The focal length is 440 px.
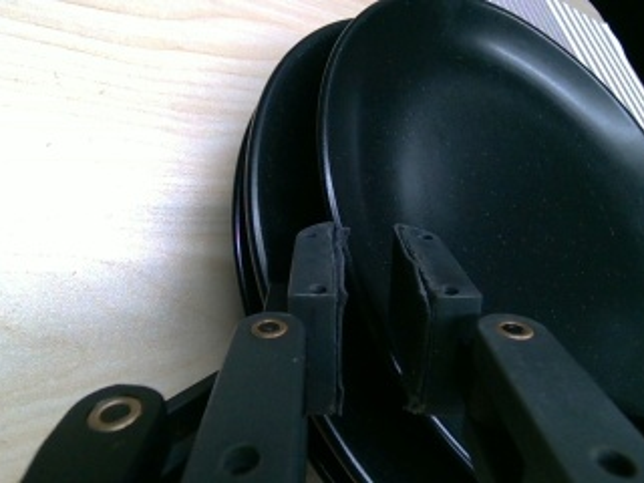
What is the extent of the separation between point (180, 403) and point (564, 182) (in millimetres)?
217

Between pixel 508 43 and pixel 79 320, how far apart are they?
0.734 feet

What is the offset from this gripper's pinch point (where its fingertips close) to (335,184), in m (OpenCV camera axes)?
(-0.008, -0.024, 0.009)

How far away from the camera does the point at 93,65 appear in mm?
146

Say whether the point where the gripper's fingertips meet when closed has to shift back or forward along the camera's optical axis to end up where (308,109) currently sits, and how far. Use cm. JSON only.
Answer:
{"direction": "forward", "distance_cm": 2.5}

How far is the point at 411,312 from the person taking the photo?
0.08 m

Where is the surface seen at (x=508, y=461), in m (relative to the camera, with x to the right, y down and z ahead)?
(0.026, 0.031, 0.060)

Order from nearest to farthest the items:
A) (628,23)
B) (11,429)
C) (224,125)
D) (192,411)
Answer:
(192,411) < (11,429) < (224,125) < (628,23)

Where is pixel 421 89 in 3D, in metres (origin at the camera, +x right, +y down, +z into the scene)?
(0.044, -0.067, 0.191)

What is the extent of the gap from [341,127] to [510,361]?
10.6cm

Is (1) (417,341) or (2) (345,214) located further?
(2) (345,214)

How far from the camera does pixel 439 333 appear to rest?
0.08 metres

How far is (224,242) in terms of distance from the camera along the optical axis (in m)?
0.14

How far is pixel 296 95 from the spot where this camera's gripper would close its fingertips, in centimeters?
5.8

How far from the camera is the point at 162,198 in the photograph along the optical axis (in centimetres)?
13.9

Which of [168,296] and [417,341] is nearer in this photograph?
[417,341]

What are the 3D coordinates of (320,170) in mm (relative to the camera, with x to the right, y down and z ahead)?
(0, -19, 119)

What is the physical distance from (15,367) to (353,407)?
0.08 metres

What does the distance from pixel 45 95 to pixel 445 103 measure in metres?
0.15

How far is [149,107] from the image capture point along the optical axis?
151mm

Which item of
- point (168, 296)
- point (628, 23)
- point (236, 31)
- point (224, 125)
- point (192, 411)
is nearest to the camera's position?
point (192, 411)

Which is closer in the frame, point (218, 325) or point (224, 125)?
point (218, 325)

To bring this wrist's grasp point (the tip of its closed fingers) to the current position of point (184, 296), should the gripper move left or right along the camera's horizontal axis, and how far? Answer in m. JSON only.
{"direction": "left", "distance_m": 0.052}

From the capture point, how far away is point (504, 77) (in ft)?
0.72

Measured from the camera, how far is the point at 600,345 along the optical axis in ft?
0.61

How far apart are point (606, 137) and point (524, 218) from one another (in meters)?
0.08

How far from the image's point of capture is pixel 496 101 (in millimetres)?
214
